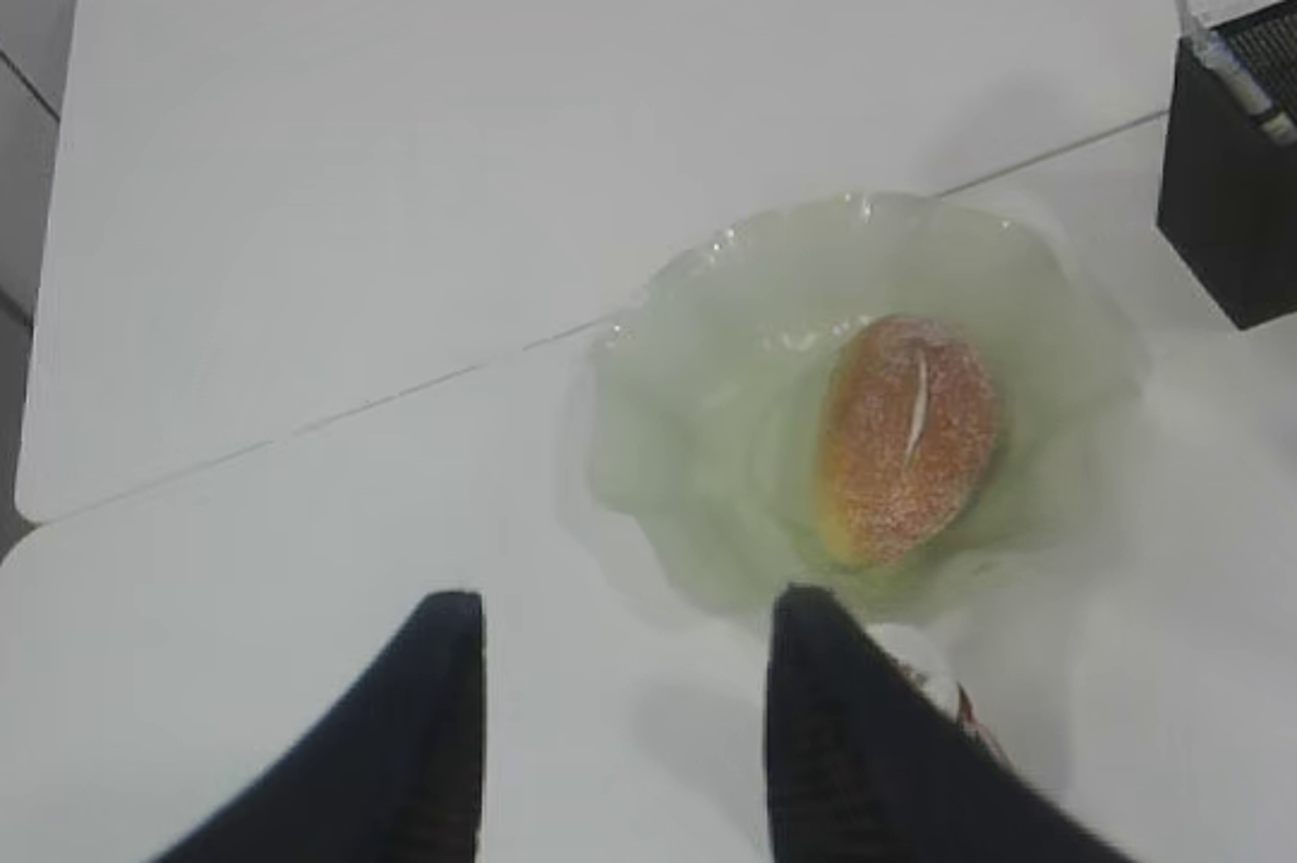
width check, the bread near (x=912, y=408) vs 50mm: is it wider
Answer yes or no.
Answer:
Yes.
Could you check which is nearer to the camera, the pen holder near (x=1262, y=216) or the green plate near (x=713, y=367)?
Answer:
The pen holder.
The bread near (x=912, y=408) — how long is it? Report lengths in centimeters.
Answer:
9.9cm.
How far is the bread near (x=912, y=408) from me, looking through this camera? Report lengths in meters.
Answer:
0.456m.
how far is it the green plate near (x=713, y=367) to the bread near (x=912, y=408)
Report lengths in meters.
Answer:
0.121m.
